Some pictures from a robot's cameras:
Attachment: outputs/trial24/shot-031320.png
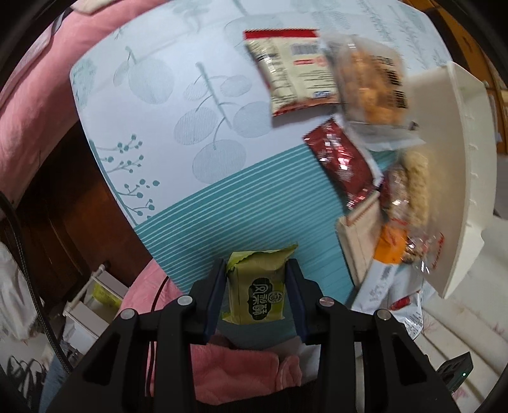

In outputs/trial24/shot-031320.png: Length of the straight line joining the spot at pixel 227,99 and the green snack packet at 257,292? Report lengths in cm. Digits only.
14.9
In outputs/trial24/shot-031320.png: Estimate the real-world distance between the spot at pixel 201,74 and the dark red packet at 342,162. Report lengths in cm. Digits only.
14.8
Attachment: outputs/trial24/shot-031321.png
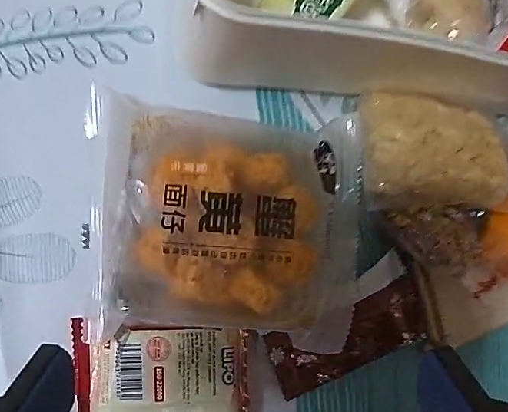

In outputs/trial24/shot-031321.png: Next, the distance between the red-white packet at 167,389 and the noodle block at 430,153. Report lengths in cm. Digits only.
16.3
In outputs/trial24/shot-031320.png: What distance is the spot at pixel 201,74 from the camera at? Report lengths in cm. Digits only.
13.1
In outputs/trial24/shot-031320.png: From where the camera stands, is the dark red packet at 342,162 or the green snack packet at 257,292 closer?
green snack packet
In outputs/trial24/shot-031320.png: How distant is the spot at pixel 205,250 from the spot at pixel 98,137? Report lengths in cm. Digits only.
15.1
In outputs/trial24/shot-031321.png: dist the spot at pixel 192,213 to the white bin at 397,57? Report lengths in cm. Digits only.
10.6
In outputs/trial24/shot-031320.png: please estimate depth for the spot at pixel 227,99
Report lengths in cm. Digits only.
14.2
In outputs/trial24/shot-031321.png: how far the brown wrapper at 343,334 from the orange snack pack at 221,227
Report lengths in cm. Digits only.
7.5
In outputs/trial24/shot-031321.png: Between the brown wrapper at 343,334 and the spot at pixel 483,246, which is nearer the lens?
brown wrapper at 343,334
